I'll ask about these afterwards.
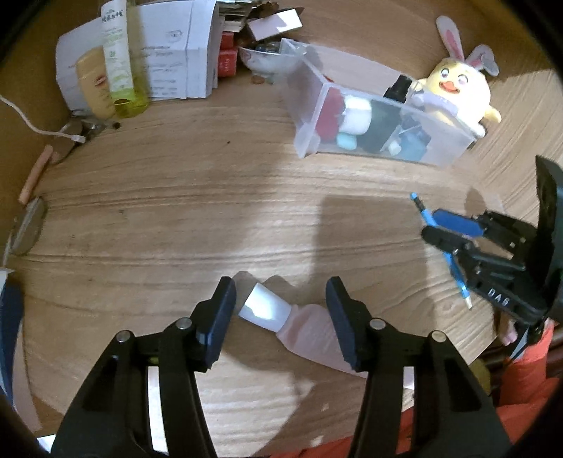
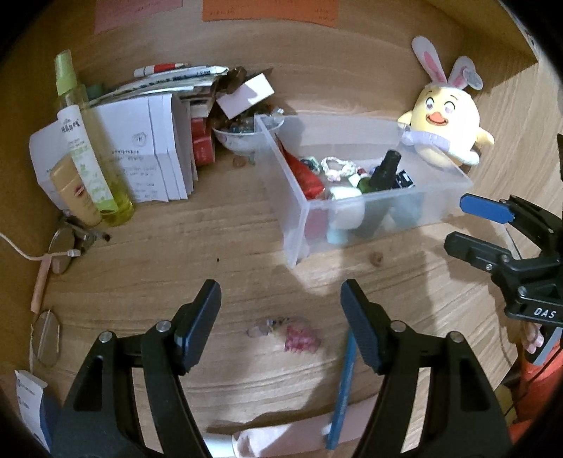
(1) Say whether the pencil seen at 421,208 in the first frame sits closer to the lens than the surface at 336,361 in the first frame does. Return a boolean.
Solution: False
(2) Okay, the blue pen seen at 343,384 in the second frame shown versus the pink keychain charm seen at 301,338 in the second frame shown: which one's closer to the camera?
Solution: blue pen
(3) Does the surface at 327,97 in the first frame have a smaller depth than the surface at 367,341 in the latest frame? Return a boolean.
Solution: False
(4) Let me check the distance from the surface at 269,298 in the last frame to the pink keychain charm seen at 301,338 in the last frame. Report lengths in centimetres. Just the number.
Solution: 4.4
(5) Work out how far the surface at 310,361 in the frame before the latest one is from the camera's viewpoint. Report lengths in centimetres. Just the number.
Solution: 11.2
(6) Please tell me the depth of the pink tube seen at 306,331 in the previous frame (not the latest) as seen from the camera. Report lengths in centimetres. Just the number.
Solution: 11.7
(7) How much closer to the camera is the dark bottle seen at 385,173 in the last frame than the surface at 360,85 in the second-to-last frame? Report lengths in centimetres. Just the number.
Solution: 10.3
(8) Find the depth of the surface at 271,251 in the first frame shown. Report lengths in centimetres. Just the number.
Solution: 14.5
